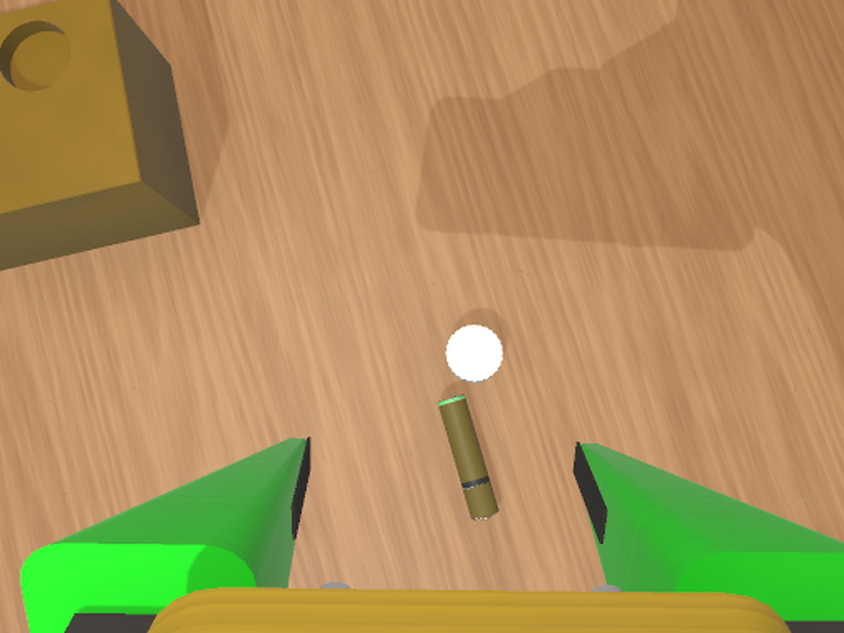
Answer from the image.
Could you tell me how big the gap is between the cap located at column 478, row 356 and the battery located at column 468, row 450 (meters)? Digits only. 0.005
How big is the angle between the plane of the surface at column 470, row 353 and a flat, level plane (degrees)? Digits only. 0
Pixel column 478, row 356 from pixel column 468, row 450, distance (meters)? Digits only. 0.034
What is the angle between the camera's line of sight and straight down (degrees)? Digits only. 8
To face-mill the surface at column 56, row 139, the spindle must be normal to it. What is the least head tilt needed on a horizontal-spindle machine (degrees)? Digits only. 90
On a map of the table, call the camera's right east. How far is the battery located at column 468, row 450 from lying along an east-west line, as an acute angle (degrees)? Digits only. 74
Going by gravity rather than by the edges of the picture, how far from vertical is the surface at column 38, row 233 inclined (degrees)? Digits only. 0
